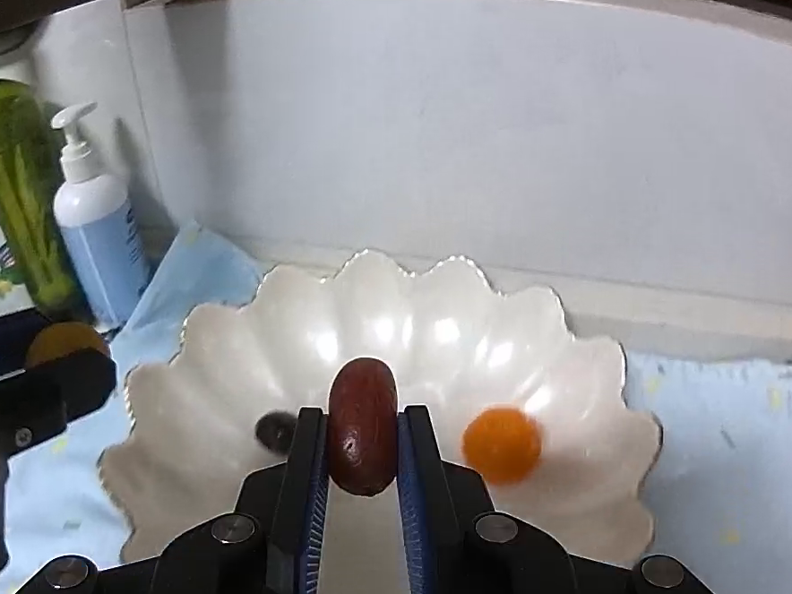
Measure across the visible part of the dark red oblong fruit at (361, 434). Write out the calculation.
Physical size ≈ 3.1 cm
Opposite edges: (361, 357), (361, 495)
Apparent size = 495 − 357 = 138 px
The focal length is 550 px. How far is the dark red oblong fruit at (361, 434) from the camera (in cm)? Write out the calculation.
Depth = focal length × physical size ÷ apparent size = 550 × 3.1 ÷ 138 = 12.4 cm
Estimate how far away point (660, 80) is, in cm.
26.8
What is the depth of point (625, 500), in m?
0.224
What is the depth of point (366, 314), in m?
0.374
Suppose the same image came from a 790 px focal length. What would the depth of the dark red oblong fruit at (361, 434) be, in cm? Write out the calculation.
Depth = focal length × physical size ÷ apparent size = 790 × 3.1 ÷ 138 = 17.7 cm
